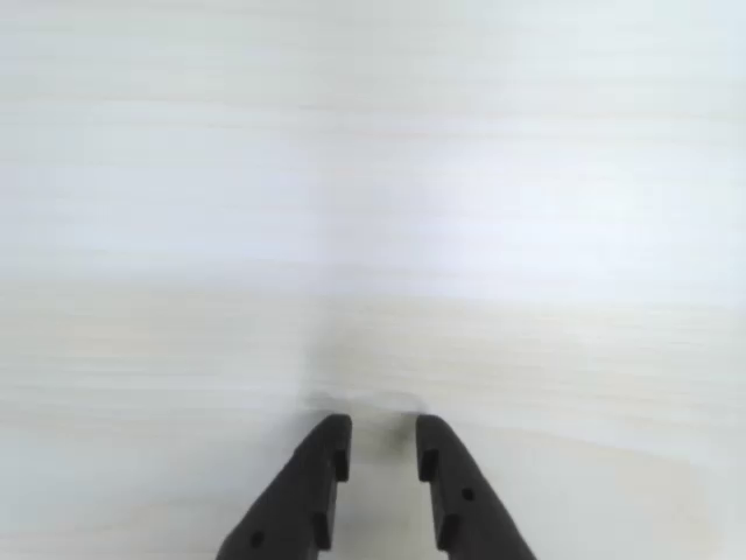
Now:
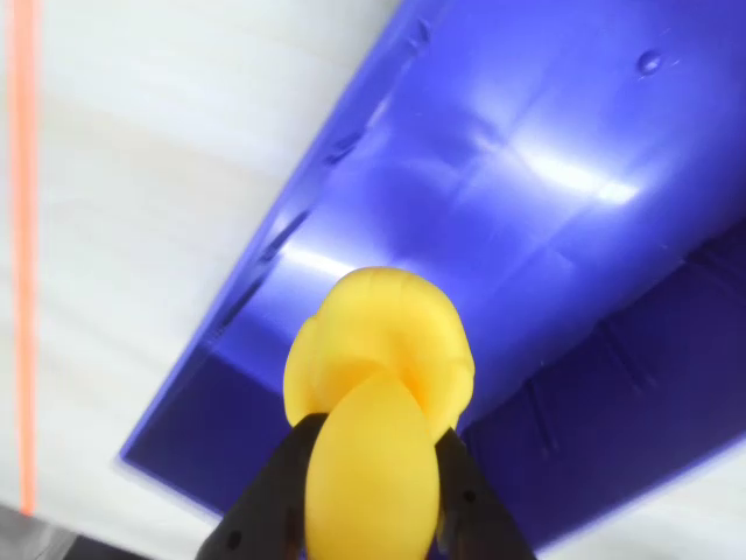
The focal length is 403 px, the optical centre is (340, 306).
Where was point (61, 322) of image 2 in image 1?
out of view
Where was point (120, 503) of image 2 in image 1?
out of view
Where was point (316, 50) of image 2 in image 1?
out of view
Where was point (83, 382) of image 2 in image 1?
out of view
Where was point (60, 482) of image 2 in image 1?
out of view
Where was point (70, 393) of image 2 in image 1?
out of view
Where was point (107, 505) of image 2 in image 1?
out of view
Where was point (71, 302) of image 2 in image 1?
out of view
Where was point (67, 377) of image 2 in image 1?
out of view
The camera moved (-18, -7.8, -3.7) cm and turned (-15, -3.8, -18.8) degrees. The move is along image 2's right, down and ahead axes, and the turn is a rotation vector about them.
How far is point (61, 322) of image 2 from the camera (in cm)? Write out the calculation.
Match in image 1: out of view, so can't triangulate
Depth ≈ 19.5 cm
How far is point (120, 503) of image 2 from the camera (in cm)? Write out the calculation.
Match in image 1: out of view, so can't triangulate
Depth ≈ 26.7 cm
